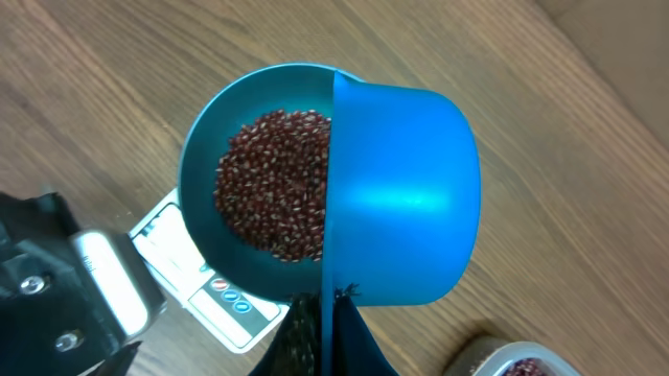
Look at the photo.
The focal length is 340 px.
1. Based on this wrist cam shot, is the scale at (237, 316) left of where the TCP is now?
yes
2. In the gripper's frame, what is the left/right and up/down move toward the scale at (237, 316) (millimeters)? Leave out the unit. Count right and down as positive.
(-87, 166)
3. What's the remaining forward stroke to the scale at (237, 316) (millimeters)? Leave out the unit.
159
